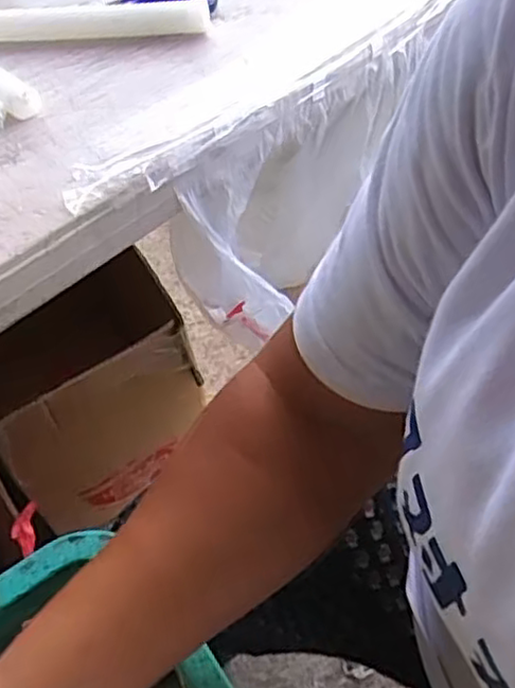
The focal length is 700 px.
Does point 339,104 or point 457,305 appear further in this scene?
point 339,104

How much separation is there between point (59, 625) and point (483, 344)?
0.24m

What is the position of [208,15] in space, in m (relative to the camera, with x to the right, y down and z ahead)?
(-0.037, -0.245, 0.507)

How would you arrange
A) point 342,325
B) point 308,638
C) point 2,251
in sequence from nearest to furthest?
1. point 342,325
2. point 2,251
3. point 308,638

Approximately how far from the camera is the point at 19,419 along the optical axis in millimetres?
801

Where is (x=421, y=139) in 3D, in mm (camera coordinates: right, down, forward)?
(58, -73, 245)

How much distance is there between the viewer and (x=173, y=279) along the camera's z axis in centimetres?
135.5

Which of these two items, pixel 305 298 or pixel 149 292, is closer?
pixel 305 298

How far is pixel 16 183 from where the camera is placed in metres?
0.43

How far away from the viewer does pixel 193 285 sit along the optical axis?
616 mm

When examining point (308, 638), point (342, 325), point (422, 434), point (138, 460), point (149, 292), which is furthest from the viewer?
point (138, 460)

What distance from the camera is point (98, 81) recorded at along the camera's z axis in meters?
0.49

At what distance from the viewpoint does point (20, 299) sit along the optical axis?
41.7cm

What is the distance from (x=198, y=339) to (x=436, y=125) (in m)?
1.06

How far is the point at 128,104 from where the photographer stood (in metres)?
0.47

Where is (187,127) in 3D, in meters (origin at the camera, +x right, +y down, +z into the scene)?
(-0.047, -0.143, 0.455)

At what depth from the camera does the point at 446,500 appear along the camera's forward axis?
21.4cm

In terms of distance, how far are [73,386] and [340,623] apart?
0.44 meters

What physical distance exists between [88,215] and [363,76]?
24.9 cm

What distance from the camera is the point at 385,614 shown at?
0.46 meters

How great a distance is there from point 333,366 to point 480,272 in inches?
4.03

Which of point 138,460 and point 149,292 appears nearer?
point 149,292

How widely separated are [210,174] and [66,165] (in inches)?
3.75
